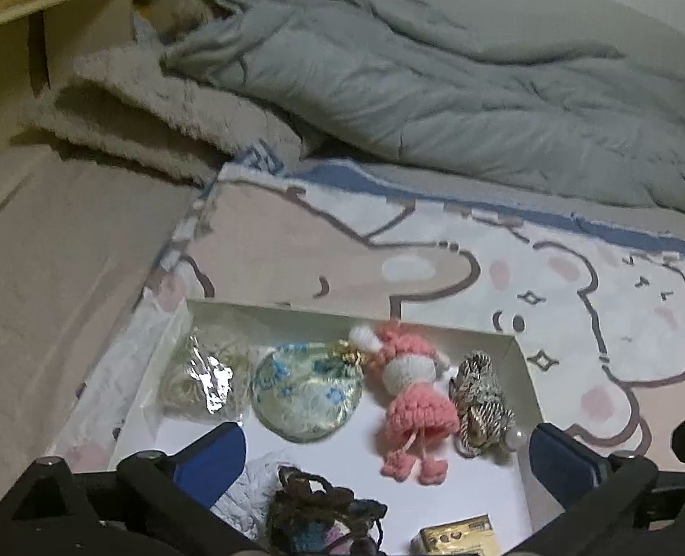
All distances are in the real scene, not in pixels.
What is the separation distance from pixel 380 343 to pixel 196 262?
0.22m

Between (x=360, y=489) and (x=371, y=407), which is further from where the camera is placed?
(x=371, y=407)

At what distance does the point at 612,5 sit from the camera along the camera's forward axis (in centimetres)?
97.4

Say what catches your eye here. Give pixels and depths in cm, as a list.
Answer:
- pink crochet doll [410, 395]: 34.7 cm

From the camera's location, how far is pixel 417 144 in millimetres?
750

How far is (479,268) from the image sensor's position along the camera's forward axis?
1.802 ft

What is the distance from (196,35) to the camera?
1.944 feet

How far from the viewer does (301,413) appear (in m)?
0.35

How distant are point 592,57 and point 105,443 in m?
1.27

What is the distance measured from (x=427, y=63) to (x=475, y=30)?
339mm

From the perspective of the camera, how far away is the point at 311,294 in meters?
0.50

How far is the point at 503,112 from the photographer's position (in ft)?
2.59

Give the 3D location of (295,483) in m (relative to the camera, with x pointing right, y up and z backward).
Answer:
(-0.030, -0.123, -0.261)

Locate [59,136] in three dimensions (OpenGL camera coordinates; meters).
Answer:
(-0.473, 0.243, -0.644)

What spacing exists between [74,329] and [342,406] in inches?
11.53

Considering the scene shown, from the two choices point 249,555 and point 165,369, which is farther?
point 165,369

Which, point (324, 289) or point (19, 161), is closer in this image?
point (324, 289)

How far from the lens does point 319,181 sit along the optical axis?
2.058 ft
